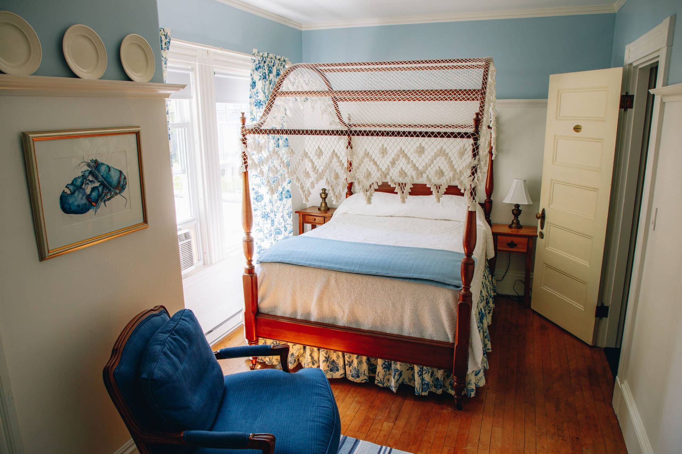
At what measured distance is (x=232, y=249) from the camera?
394 centimetres

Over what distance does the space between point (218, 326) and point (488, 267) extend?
2374 mm

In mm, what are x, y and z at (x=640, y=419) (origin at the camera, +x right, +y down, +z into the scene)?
(1485, 954, 2229)

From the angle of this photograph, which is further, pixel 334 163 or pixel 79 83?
pixel 334 163

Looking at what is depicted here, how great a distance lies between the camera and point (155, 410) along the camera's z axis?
65.0 inches

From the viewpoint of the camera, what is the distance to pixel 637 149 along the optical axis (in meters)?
3.06

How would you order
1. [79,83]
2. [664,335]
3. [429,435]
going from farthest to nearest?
[429,435] → [664,335] → [79,83]

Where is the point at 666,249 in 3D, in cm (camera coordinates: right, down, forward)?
(149, 10, 206)

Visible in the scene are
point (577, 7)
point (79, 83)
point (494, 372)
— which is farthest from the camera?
point (577, 7)

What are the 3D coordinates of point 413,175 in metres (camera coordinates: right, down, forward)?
(0.39, -0.28, 2.42)

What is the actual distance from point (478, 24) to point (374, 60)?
1030 mm

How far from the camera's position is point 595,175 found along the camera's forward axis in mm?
3275

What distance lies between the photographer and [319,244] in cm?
313

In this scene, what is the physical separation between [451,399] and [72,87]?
2594 mm

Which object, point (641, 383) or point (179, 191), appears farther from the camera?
point (179, 191)

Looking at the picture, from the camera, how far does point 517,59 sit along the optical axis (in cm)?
406

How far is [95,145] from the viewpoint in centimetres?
185

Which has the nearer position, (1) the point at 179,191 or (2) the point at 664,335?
(2) the point at 664,335

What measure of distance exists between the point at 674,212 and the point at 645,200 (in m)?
0.38

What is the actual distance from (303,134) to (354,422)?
5.64ft

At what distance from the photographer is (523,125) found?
4.11 meters

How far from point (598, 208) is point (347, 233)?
1852 millimetres

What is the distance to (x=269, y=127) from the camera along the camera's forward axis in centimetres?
297
